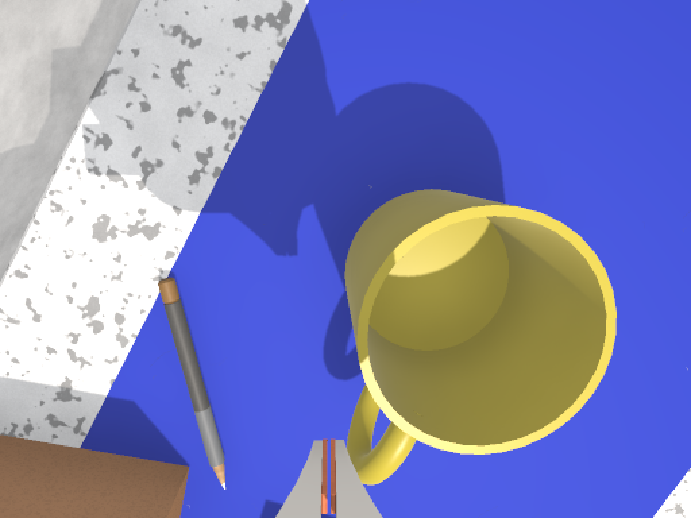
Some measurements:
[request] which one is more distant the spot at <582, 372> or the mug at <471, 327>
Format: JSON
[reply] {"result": "mug at <471, 327>"}
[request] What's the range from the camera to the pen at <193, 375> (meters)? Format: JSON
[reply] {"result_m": 0.211}
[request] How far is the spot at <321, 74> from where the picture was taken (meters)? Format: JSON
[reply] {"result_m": 0.195}
